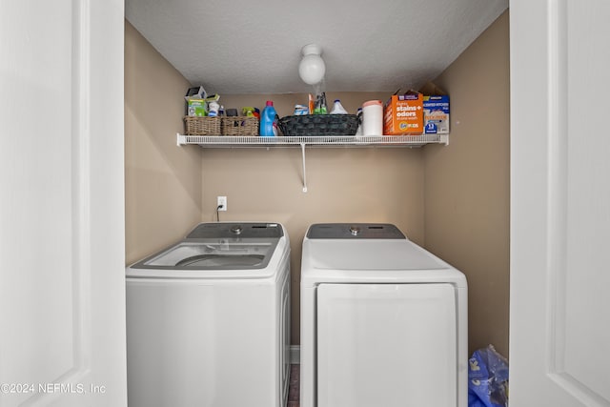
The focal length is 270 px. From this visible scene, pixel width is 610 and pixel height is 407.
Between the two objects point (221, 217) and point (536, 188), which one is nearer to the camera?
point (536, 188)

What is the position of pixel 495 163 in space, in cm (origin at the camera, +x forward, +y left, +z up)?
(156, -109, 23)

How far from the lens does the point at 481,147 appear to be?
167 cm

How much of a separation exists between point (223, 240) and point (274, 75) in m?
1.34

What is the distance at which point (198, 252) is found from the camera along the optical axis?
184cm

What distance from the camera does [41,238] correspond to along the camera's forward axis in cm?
51

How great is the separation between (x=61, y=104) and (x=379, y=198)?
2.29 meters

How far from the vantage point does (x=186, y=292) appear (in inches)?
48.9

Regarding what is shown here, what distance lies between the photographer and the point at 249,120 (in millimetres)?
2107

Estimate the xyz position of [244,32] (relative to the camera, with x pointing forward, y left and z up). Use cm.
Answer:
(161, 36, 100)

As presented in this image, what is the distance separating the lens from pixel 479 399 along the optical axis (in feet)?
4.89

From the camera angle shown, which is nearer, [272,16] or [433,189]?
[272,16]

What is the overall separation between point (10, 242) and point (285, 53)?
5.87 ft

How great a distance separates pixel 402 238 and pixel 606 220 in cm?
176

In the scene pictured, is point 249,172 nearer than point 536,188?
No

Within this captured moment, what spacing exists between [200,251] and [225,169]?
932 mm

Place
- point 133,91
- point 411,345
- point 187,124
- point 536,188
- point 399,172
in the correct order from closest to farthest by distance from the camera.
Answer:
point 536,188, point 411,345, point 133,91, point 187,124, point 399,172

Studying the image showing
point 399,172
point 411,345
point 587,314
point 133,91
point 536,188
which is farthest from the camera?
point 399,172

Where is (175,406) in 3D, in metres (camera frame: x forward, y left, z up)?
(1.23, 0.58, -0.92)

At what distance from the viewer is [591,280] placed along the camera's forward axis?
0.48m

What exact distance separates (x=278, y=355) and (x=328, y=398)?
0.99 ft

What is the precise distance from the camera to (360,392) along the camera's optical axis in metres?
1.28

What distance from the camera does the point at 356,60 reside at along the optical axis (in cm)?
194
